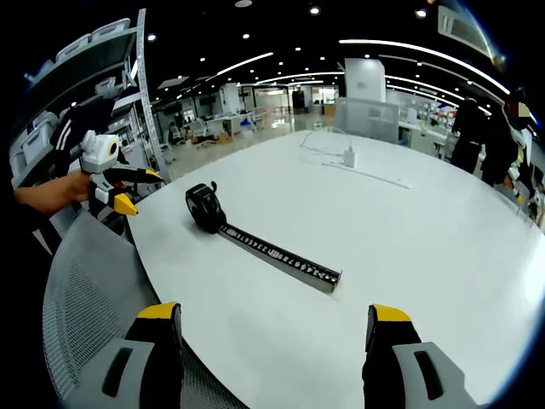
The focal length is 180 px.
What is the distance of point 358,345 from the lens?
0.493 ft

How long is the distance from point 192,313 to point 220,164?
587mm

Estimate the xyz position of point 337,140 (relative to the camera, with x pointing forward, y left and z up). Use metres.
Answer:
(0.835, -0.321, 0.389)

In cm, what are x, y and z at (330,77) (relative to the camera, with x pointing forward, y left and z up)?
(438.9, -179.6, 445.3)

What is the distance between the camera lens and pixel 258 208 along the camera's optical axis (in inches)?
15.31

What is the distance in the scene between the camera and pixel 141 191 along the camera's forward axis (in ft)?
2.94

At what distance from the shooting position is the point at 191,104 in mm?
4474

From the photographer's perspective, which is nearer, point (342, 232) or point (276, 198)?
point (342, 232)

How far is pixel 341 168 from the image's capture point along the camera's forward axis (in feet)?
1.74

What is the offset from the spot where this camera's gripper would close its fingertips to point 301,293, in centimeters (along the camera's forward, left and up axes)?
(9.5, -3.1, -4.0)

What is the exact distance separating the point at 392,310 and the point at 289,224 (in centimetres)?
25.8

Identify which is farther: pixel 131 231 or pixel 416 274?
pixel 131 231

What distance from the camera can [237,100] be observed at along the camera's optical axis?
4815 mm

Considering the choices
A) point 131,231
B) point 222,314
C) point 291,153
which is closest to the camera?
point 222,314

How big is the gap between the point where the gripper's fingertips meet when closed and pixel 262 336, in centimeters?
9.5

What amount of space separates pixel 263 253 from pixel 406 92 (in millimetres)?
6956

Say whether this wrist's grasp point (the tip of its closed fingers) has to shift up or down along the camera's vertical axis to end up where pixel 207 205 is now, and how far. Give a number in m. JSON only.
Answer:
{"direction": "up", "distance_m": 0.080}

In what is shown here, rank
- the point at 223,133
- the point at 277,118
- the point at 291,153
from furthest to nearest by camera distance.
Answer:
the point at 277,118
the point at 223,133
the point at 291,153

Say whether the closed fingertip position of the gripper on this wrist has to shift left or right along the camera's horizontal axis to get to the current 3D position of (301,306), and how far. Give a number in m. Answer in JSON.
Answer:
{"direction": "right", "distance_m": 0.028}

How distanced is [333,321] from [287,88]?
6246 millimetres

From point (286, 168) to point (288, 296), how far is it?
42.7 cm

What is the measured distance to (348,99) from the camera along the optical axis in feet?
3.19

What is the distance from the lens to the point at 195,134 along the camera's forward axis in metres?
4.26

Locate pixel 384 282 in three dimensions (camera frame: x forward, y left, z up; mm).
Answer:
(211, -155, -95)

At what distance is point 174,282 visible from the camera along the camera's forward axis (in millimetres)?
246

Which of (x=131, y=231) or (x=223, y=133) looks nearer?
(x=131, y=231)

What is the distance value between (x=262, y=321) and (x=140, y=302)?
7.90 inches
